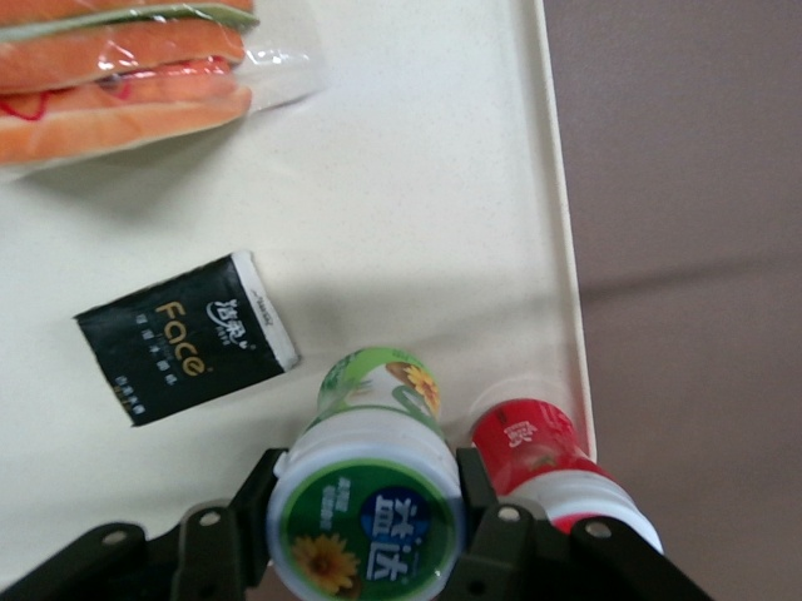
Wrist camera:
[request] which is deeper the tray or the green gum
[reply] The tray.
[request] Any idea how wide the black packet is? Report lengths in centimetres. A rough figure will do. Don't use digits.
[reply] Five centimetres.
[request] What is the length of the black packet at its widest or tallest, whichever is longer? Report lengths in centimetres. A rough figure will do. Don't use digits.
[reply] Seven centimetres.
[request] Check which of the wrapped sandwich and the red-bodied bottle is farther from the camera.
[reply] The red-bodied bottle.
[request] depth from camera for the black packet
Report lengths in centimetres. A rough figure will do. Don't use digits.
[reply] Twenty centimetres.
